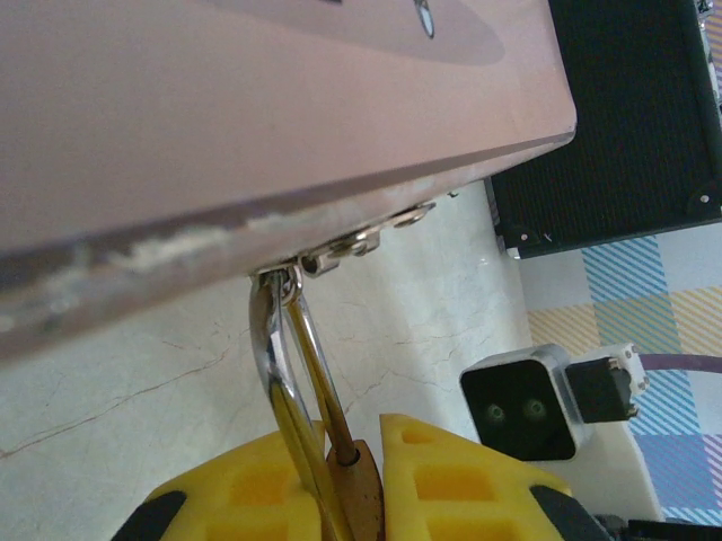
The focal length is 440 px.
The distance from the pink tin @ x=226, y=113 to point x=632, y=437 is 0.194 m.
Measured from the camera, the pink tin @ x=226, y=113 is 0.040 m away.
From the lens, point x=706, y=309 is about 0.535 m away.
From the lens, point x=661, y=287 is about 0.559 m away.
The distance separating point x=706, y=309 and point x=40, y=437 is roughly 0.665 m.
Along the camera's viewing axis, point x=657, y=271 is 0.562 m out.
